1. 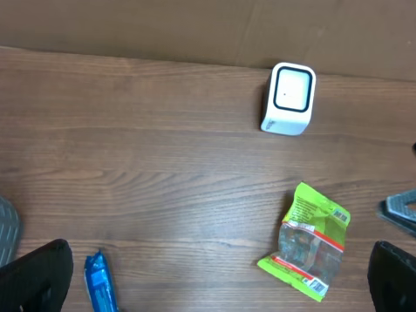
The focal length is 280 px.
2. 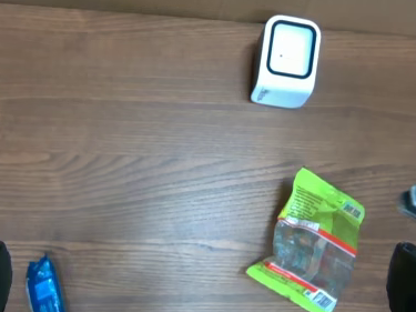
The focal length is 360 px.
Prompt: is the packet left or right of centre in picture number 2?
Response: right

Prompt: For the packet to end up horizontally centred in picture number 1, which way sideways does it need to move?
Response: left

